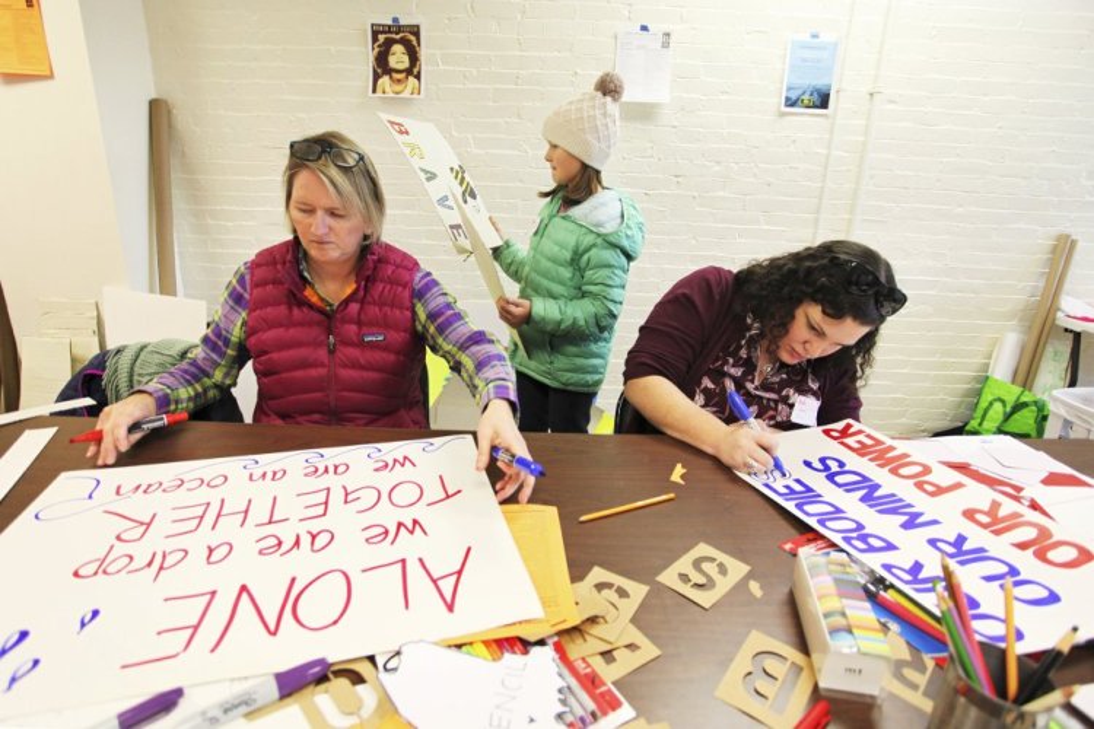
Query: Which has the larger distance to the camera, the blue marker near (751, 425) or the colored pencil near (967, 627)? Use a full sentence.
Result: Between the blue marker near (751, 425) and the colored pencil near (967, 627), the greater distance from the camera belongs to the blue marker.
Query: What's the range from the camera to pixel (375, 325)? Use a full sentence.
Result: From where the picture was taken, pixel (375, 325) is about 47.5 inches away.
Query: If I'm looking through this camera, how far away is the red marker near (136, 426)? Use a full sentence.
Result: Seen from the camera, the red marker near (136, 426) lies at a depth of 38.4 inches.
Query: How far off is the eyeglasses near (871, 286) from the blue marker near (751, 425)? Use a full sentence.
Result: The eyeglasses near (871, 286) lie at a distance from the blue marker near (751, 425) of about 11.6 inches.
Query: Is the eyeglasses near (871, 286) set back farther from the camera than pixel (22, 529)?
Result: Yes
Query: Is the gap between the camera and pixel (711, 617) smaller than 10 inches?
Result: No
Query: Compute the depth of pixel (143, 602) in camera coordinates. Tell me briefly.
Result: The z-distance from the camera to pixel (143, 602) is 27.6 inches.
